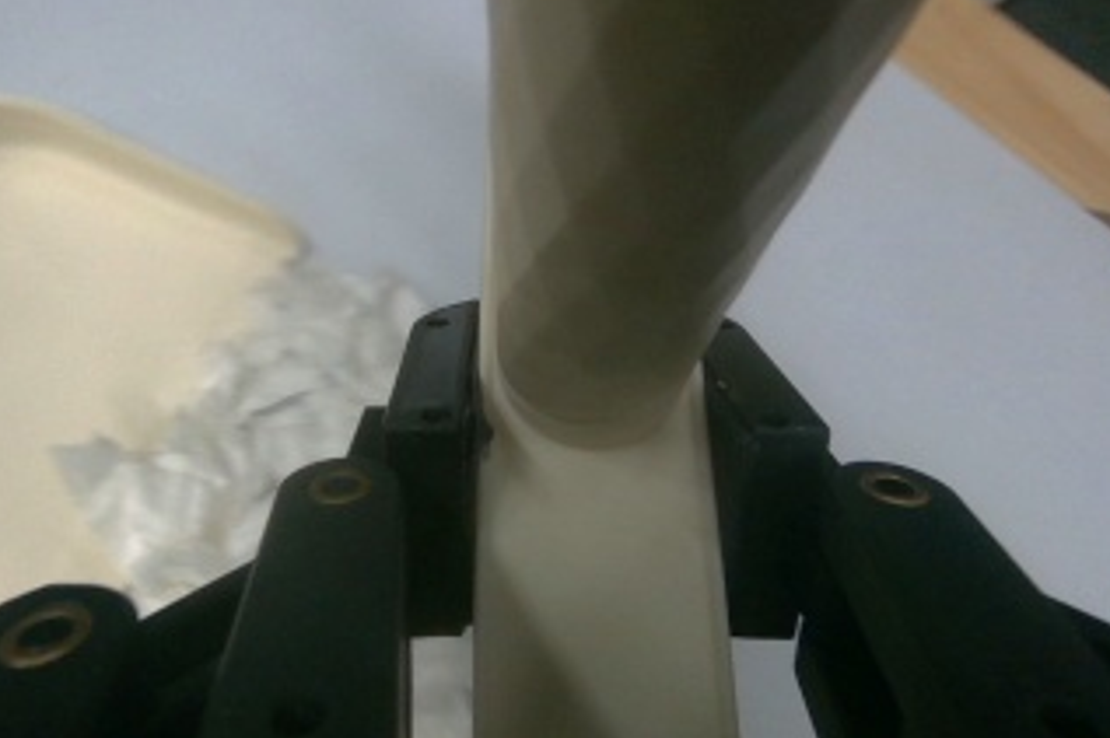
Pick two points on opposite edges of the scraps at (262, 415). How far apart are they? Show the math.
Actual size ≈ 9.2 cm
Edge pixels: (105, 541), (414, 295)
Size in the image = √((414 − 105)² + (541 − 295)²) = 395 px
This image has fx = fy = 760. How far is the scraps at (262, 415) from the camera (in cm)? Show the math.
Distance = focal length × actual size / size in the image = 760 × 9.2 / 395 = 17.7 cm
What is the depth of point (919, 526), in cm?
6.7
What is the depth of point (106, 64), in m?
0.246
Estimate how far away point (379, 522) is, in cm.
6.9
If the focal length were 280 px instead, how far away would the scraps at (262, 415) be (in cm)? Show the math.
Distance = focal length × actual size / size in the image = 280 × 9.2 / 395 = 6.5 cm
